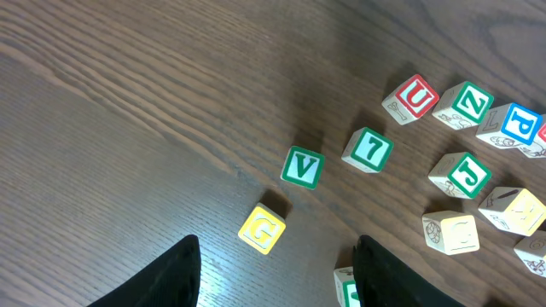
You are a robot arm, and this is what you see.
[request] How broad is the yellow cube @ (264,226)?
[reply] 3.0 cm
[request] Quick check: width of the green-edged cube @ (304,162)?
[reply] 3.1 cm
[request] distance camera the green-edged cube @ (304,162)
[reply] 23.3 cm
